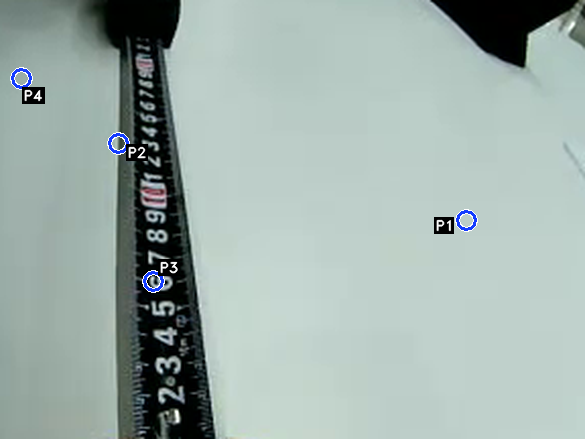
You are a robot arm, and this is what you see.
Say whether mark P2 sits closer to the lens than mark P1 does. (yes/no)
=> Yes
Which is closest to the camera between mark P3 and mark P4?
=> Mark P3
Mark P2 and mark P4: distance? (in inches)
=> Approximately 3.1 in
